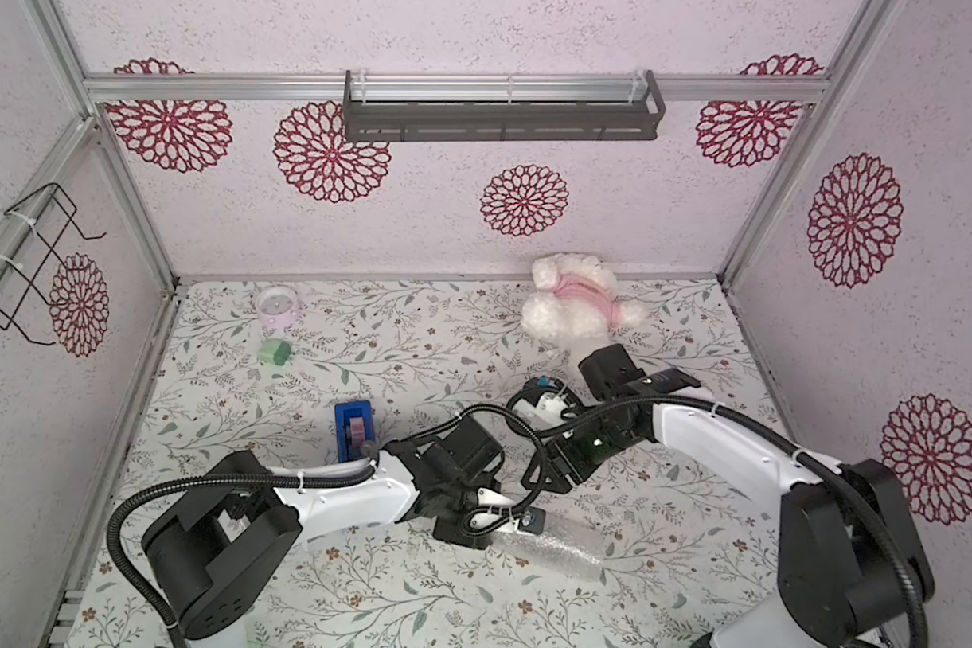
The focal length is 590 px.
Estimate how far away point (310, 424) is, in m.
1.023
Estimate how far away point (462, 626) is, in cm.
81.6
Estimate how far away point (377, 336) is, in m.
1.143
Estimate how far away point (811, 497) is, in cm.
47.4
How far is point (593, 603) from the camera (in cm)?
83.6
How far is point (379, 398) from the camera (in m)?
1.055
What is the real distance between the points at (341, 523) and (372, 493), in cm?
3.9
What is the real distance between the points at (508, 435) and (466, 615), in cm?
27.9
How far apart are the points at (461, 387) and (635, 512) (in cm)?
35.1
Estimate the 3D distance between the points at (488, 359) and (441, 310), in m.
0.150
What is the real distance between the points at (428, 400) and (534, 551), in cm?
32.7
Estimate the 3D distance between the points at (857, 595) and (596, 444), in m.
0.330
